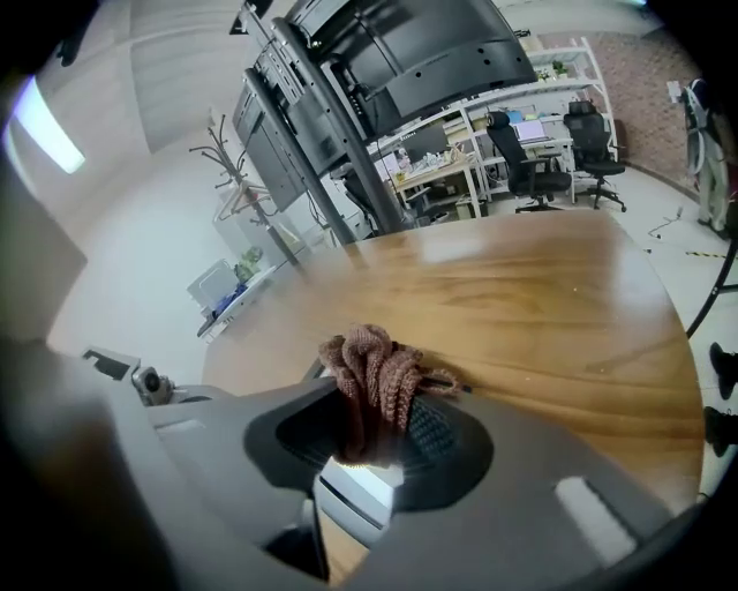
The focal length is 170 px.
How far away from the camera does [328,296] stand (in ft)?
1.09

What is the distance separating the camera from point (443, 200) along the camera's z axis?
101.50 inches

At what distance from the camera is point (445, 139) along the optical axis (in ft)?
5.77

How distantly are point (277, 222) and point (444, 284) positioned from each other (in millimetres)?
1116

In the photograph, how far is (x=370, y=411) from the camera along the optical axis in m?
0.08

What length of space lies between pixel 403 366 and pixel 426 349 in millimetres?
74

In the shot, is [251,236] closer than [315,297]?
No

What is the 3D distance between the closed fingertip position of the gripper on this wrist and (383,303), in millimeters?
133

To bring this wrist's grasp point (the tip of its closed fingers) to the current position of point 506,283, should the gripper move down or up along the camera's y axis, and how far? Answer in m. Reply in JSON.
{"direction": "up", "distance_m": 0.064}

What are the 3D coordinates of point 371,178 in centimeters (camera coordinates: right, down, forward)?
(-0.2, -28.9, 39.0)

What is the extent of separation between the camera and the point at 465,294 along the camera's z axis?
0.569ft

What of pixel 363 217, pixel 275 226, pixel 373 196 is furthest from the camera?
pixel 363 217

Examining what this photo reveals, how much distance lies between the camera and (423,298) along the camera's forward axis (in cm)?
20.0

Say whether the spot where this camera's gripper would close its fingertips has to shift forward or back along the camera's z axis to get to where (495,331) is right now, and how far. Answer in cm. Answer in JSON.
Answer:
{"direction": "forward", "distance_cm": 2.0}

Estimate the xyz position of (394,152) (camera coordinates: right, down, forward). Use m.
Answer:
(0.338, -2.127, 2.208)

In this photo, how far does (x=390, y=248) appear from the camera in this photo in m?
0.37

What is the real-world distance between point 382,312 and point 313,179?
1.667 feet

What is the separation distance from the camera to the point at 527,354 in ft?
0.32

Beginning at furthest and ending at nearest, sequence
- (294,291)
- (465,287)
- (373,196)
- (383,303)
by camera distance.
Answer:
(294,291), (373,196), (383,303), (465,287)

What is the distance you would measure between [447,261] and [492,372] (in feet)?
0.55

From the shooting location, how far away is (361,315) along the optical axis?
23.2 cm

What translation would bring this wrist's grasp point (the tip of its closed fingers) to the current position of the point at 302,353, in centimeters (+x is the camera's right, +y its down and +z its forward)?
(-9.0, 3.0, 11.9)

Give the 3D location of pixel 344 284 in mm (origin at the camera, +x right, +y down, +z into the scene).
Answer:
(-55, -18, 337)

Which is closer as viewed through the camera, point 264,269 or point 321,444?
point 321,444

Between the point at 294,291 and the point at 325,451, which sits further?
the point at 294,291

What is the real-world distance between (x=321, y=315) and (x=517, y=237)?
0.33 m

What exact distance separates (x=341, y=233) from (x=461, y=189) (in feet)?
9.17
